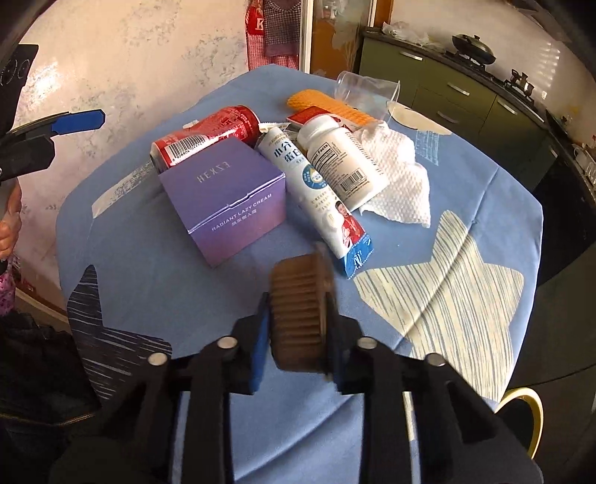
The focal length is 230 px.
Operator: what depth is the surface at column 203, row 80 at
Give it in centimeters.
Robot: Depth: 75.8 cm.
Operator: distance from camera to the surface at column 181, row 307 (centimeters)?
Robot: It's roughly 15.7 cm from the lens.
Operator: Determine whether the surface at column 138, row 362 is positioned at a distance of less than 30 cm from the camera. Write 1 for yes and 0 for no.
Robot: 1
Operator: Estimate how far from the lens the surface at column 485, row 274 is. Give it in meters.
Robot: About 0.172 m from the camera.
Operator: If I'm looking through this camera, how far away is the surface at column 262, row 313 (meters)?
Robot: Roughly 0.099 m from the viewpoint.
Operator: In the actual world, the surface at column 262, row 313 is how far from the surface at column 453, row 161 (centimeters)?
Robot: Approximately 32.3 cm.
